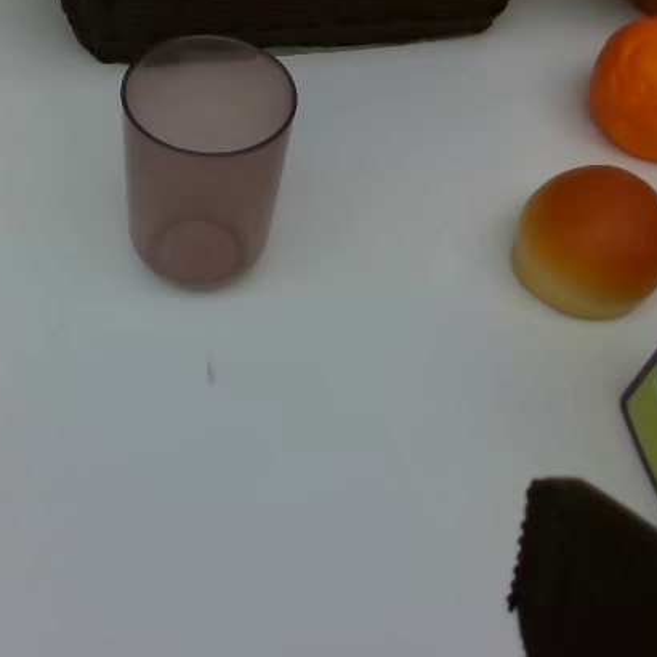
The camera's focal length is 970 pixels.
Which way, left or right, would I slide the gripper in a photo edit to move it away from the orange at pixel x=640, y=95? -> left
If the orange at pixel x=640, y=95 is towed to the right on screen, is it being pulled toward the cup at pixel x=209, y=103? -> no
